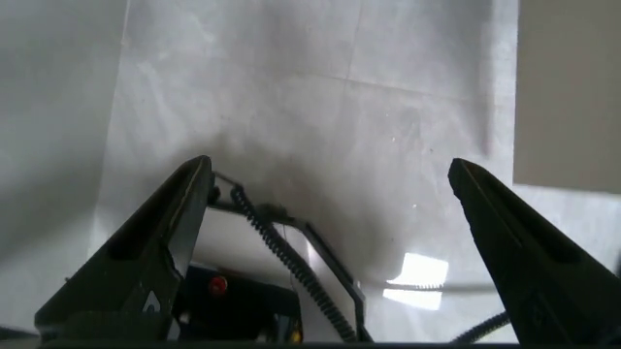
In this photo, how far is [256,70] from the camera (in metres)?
0.765

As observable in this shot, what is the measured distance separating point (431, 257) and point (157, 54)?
829 millimetres

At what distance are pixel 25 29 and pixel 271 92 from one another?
46.5 centimetres

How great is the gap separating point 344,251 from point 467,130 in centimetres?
38.3

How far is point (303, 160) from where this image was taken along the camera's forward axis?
2.450ft

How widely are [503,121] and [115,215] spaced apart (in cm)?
97.2

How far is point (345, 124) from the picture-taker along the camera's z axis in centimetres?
73.1

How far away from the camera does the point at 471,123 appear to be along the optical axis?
68.5 centimetres

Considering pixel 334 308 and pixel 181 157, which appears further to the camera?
pixel 181 157

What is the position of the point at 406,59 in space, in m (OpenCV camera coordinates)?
(0.216, -0.261, 0.706)

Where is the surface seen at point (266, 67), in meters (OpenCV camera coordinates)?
(-0.102, -0.262, 0.761)

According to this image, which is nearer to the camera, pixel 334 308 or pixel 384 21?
pixel 334 308

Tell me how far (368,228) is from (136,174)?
1.986 ft

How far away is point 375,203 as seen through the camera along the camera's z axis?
72.0 centimetres

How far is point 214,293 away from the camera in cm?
56.1

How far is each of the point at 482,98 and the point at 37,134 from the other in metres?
0.916

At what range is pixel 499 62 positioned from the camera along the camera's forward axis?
673 millimetres

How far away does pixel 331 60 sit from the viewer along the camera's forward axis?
73.5 cm

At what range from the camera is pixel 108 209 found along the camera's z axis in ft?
2.795

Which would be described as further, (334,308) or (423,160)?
(423,160)

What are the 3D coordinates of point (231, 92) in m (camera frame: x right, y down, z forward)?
(-0.189, -0.206, 0.778)
